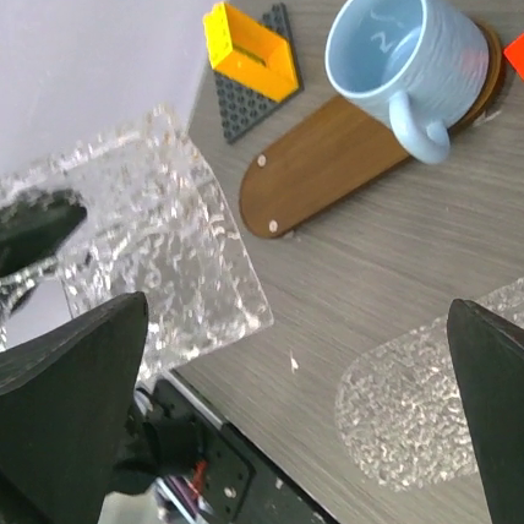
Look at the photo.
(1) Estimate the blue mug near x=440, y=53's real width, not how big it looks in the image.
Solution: Close to 124 millimeters.
